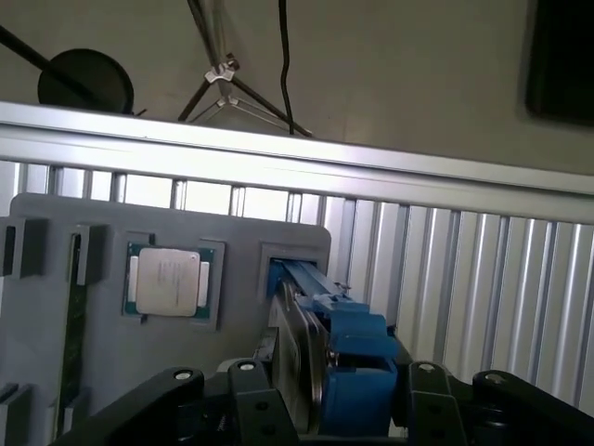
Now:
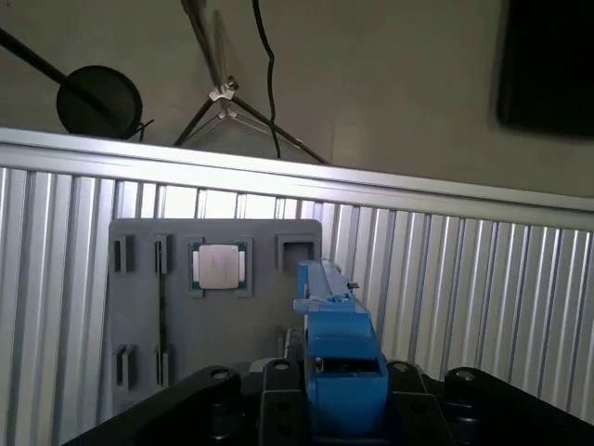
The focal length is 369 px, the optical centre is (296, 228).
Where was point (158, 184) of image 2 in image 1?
[115, 172]
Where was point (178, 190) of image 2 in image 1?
[144, 182]
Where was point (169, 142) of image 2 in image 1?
hidden
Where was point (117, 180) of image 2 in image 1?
[54, 167]
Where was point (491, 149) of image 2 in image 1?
[520, 142]
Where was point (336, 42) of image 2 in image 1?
[349, 24]
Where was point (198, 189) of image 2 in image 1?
[173, 179]
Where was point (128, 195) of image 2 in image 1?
[70, 188]
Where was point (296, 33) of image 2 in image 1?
[305, 14]
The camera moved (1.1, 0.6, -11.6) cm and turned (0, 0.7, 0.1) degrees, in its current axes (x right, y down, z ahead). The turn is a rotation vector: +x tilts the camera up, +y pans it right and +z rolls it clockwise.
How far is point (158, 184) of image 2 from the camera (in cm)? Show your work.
Match in image 1: (115, 172)
Lens distortion: small
Corrected for the turn = (115, 172) rotated by (0, -0.7, -0.1) degrees = (109, 172)
Parallax in x = 109 - 158 = -49 px
Pixels from centre = 109 - 296 = -187 px
Depth = (focal length · move right - pixels from centre · move ahead) / parallax = (369 · 1.1 - (-187) · (-11.6)) / (-49) = (405.9 - 2169.2) / (-49) = -1763.3 / (-49) = 36.0 cm
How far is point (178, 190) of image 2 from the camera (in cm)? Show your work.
Match in image 1: (144, 182)
Lens distortion: small
Corrected for the turn = (144, 182) rotated by (0, -0.7, -0.1) degrees = (139, 182)
Parallax in x = 139 - 178 = -39 px
Pixels from centre = 139 - 296 = -157 px
Depth = (focal length · move right - pixels from centre · move ahead) / parallax = (369 · 1.1 - (-157) · (-11.6)) / (-39) = (405.9 - 1821.2) / (-39) = -1415.3 / (-39) = 36.3 cm
